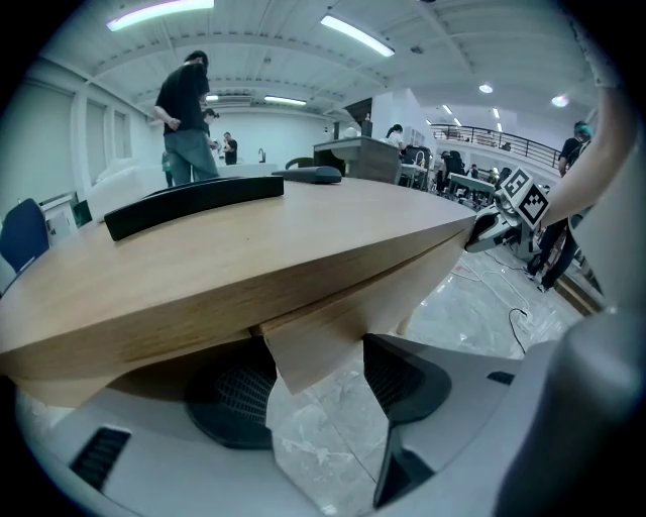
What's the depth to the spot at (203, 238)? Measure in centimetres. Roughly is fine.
It's about 5 cm away.
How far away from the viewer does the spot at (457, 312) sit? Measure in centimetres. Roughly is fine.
Its depth is about 56 cm.
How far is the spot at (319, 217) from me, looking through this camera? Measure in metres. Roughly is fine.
Roughly 0.07 m from the viewpoint.
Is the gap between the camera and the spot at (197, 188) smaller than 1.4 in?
Nope.
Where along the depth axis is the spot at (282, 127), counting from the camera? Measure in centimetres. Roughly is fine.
416 cm, roughly.
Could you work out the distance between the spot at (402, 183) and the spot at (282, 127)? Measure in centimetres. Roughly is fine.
It's about 438 cm.
